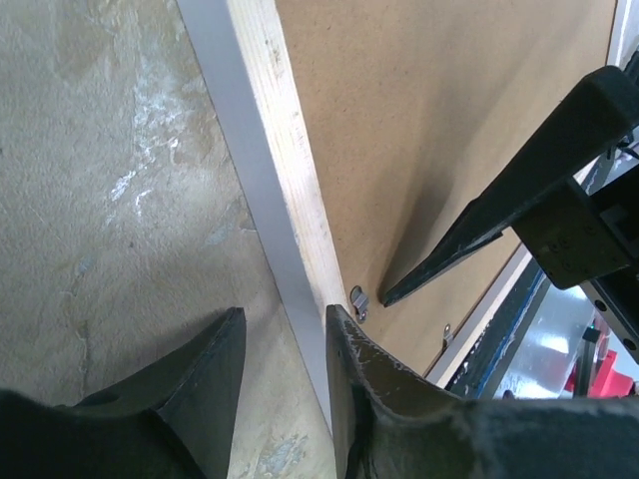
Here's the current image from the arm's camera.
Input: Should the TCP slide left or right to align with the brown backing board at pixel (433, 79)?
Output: right
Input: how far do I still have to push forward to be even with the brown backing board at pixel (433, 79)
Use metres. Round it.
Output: 0.12
